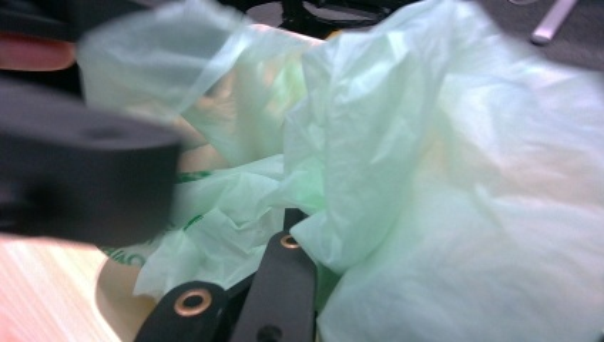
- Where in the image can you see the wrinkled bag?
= (429, 177)
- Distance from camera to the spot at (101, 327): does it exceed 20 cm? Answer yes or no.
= yes
